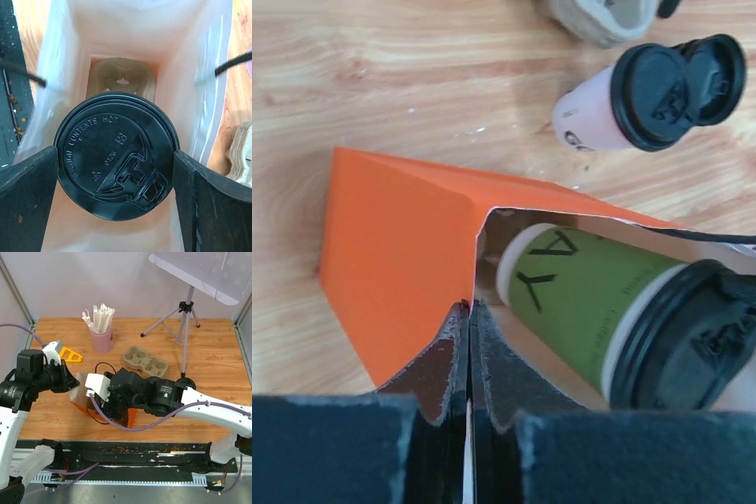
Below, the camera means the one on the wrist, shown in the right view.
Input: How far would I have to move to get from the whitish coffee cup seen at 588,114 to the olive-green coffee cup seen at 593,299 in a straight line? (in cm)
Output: 25.2
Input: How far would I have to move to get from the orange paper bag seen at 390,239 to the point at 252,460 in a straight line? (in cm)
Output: 19.1
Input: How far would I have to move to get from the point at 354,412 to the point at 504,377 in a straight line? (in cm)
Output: 5.5
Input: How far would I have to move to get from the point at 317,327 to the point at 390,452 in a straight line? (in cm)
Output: 37.5
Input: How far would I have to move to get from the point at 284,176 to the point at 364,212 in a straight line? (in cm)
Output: 13.7
